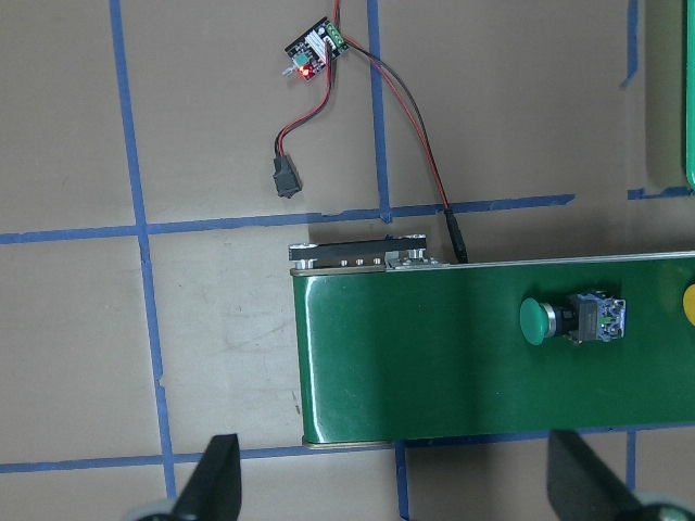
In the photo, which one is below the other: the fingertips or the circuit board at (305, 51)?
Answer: The fingertips.
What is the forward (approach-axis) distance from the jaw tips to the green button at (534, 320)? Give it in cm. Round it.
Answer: 25
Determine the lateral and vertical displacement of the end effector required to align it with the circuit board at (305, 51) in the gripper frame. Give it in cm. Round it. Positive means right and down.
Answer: (-6, -22)
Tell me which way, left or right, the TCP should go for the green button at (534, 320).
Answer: right
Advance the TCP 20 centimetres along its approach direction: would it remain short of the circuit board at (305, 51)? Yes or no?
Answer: Yes.
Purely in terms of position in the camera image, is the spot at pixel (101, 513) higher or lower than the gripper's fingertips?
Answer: Lower.
